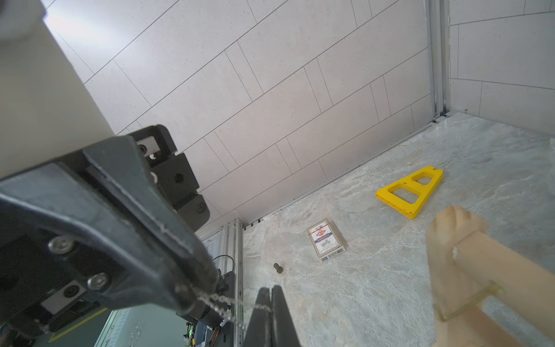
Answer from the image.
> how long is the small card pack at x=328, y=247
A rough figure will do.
0.09 m
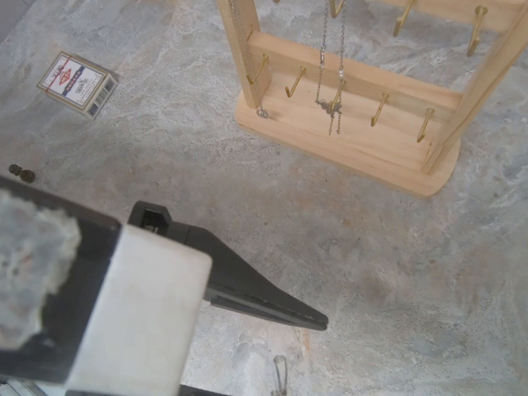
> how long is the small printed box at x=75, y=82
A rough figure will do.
0.09 m
